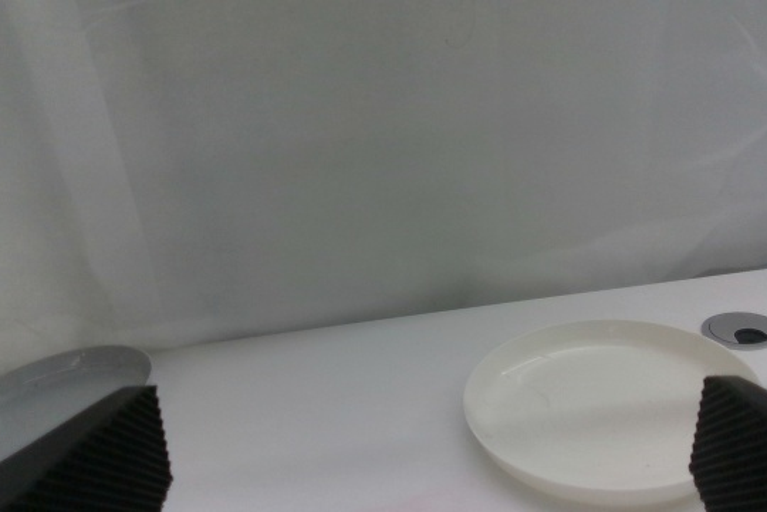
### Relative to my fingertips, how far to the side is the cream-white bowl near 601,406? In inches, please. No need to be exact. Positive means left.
-5

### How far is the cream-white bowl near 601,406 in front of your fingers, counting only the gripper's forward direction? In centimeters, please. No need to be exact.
27

